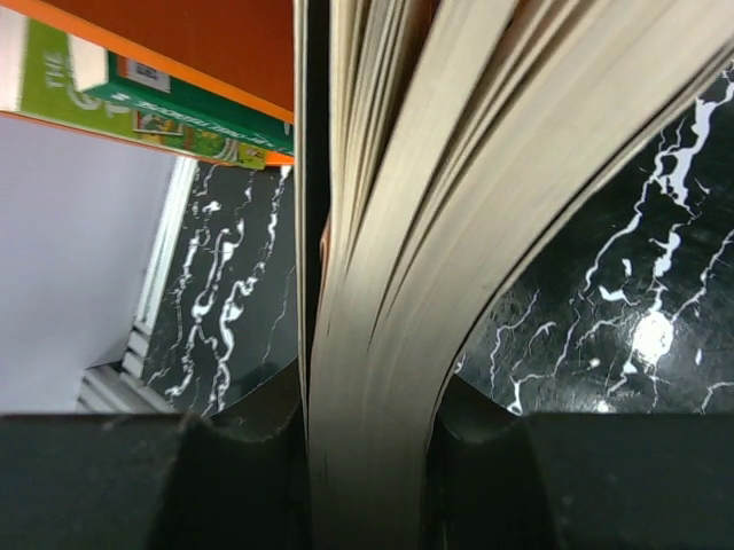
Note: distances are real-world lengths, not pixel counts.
* **distance between the spot at pixel (390, 363) and the spot at pixel (52, 362):** 23.2 inches
* **estimated depth of the spot at pixel (33, 252):** 17.4 inches
* **measured distance the spot at pixel (283, 267) to the spot at pixel (590, 229):** 10.2 inches
* **more distant of the spot at pixel (283, 267) / the spot at pixel (621, 258):** The spot at pixel (283, 267)
* **the spot at pixel (52, 362) z distance from camera:** 20.5 inches
* **the spot at pixel (94, 240) depth:** 19.3 inches
